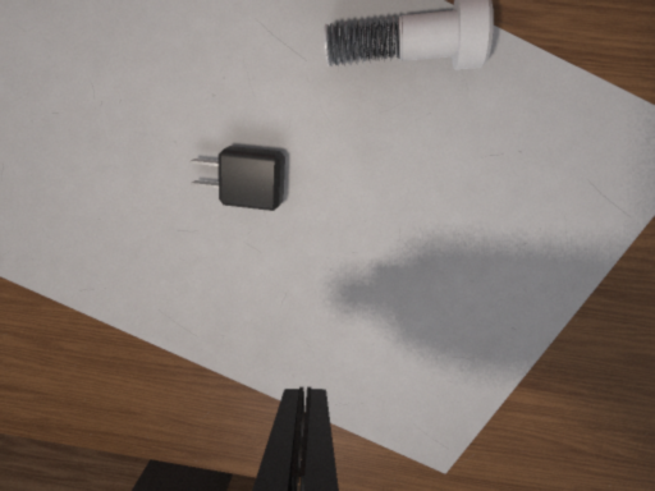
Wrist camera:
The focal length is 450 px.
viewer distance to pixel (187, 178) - 26.5 centimetres
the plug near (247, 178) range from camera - 24.2 centimetres
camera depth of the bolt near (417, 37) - 19.9 centimetres
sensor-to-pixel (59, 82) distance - 25.3 centimetres
